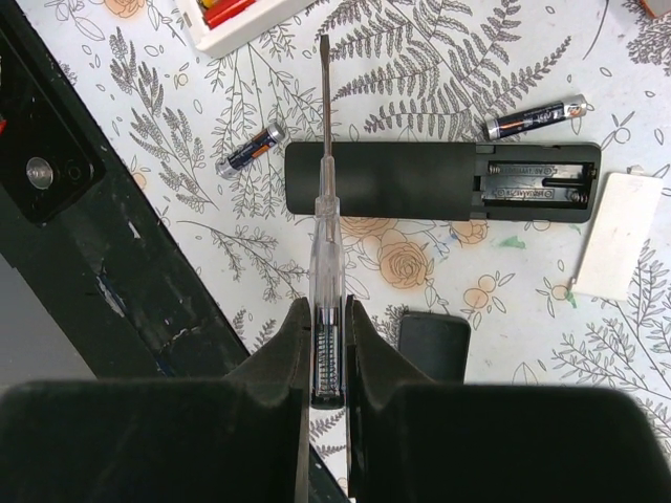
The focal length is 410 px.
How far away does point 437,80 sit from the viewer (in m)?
0.199

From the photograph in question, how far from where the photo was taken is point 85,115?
9.75 inches

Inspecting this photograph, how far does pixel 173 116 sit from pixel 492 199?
0.180 meters

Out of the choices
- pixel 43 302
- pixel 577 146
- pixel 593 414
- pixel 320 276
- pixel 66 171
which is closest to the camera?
pixel 593 414

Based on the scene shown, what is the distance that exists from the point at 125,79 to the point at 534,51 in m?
0.217

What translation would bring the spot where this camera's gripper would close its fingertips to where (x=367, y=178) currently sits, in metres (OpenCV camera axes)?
(0.017, -0.058, 0.057)

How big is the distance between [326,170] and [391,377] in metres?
0.088

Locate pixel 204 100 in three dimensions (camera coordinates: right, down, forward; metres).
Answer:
(-0.073, -0.086, 0.227)

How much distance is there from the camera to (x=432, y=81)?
7.84 inches

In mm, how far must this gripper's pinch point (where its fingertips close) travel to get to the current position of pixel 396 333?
99

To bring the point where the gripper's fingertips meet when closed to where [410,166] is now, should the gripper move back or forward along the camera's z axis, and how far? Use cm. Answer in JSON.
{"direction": "forward", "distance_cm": 5.1}

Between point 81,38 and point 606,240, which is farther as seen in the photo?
point 81,38

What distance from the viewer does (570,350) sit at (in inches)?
8.58

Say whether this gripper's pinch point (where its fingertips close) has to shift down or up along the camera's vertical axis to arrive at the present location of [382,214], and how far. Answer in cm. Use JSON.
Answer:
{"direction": "up", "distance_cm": 4.0}

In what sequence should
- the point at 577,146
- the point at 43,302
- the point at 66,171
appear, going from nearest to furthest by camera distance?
the point at 577,146
the point at 66,171
the point at 43,302

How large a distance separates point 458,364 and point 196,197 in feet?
0.586

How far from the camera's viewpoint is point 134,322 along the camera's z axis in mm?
280

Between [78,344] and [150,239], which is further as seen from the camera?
[78,344]

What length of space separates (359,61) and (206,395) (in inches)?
8.00

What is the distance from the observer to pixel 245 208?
9.38 inches

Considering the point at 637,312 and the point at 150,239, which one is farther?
the point at 150,239

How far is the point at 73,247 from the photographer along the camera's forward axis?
27.5cm

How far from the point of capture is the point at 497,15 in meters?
0.186

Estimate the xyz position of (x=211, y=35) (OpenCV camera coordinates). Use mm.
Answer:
(-62, -110, 204)

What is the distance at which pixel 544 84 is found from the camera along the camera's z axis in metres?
0.189

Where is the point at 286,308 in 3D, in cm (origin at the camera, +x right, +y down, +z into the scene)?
(-3.0, 3.2, 24.9)

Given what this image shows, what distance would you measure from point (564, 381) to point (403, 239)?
11.8cm
